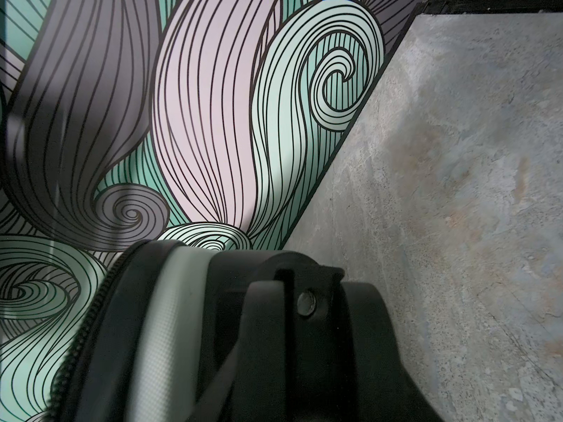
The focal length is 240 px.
What distance separates point 541,315 from the camera? Tell me briefly.
The distance from the camera to point 541,315 is 4.6 in.
Who is nearer to the camera, point 359,266 or point 61,116? Tell me briefly.
Looking at point 359,266 and point 61,116, the camera sits closer to point 359,266.
How far off is point 467,194 from whoever took this picture? Tell me briefly.
The estimated depth of point 467,194 from the camera is 6.6 in.
how far is point 541,315 from point 467,194 in real life
Tell me briefly.
In the real scene, point 467,194 and point 541,315 are separated by 3.3 in, point to point.
I want to know how far point 67,313 is from the camera. Tell me briefly.
The z-distance from the camera to point 67,313 is 17.5 in.
Between point 52,208 and point 61,116, how far is it? Tell me briefly.
A string stretched from point 61,116 to point 52,208 would measure 4.7 in.
What is the distance between the camera and point 153,25? Tell me briefly.
Relative to the camera, point 153,25 sits at a depth of 10.0 in.
